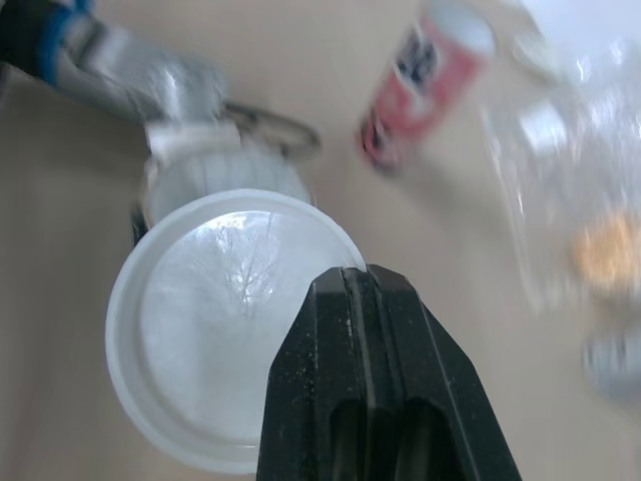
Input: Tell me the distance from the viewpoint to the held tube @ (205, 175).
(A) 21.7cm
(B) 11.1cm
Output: A
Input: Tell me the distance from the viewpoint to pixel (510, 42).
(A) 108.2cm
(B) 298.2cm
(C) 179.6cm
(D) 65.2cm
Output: D
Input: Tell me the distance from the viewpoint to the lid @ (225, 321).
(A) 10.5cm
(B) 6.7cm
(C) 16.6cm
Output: A
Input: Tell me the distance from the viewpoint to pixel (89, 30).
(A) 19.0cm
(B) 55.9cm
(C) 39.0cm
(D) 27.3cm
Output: D
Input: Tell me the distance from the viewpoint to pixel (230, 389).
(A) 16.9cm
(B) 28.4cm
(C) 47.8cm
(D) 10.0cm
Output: D
